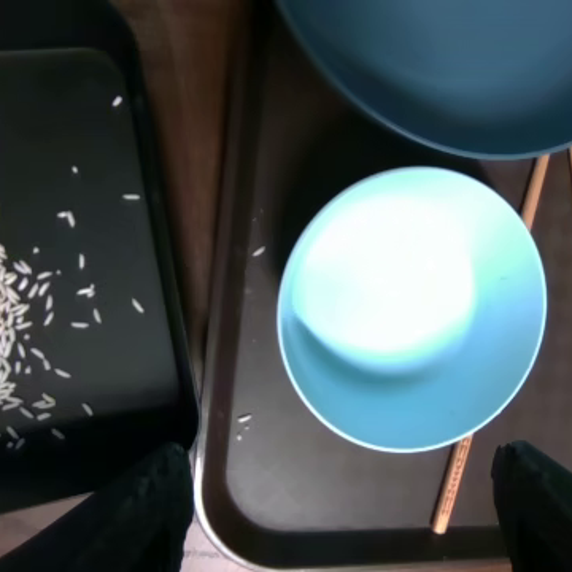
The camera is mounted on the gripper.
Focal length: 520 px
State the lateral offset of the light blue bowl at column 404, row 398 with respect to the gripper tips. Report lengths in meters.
0.032 right
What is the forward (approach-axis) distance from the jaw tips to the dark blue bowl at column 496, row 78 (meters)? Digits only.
0.203
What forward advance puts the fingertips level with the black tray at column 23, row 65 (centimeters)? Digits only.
15.6
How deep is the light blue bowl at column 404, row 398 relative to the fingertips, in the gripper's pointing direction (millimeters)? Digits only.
131
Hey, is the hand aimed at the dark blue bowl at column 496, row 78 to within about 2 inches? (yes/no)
no
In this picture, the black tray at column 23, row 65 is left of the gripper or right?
left
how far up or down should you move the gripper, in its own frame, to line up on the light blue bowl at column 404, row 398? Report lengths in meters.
0.087 down
